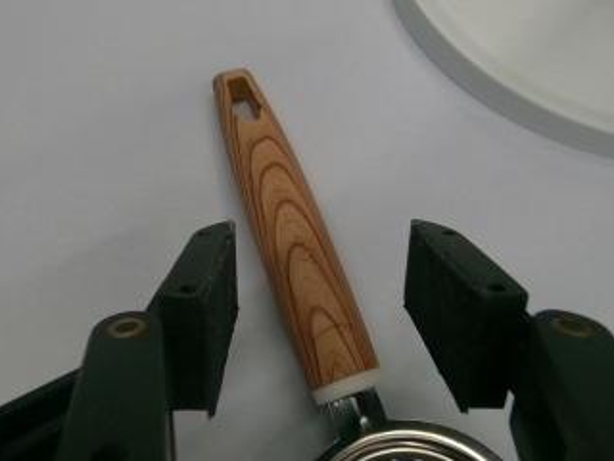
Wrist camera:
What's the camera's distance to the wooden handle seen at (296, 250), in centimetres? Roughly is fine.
15 centimetres
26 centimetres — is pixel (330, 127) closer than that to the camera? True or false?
true
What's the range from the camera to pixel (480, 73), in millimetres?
219 millimetres
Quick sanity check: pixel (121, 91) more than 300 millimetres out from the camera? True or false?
false
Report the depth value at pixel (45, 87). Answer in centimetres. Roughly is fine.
17 centimetres
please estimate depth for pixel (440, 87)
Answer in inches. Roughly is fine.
9 inches
